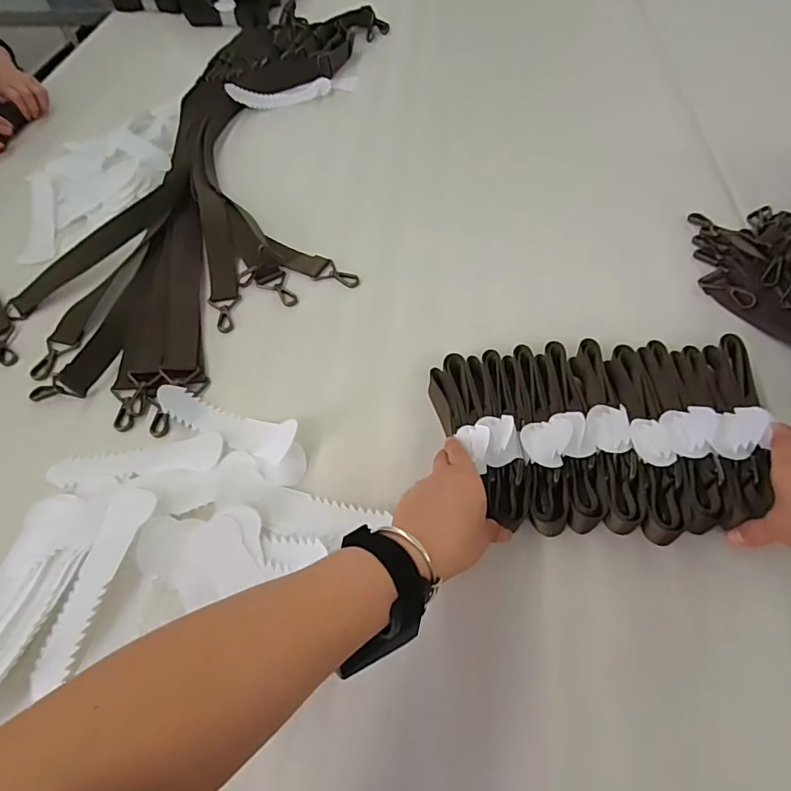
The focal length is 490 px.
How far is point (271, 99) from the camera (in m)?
0.922
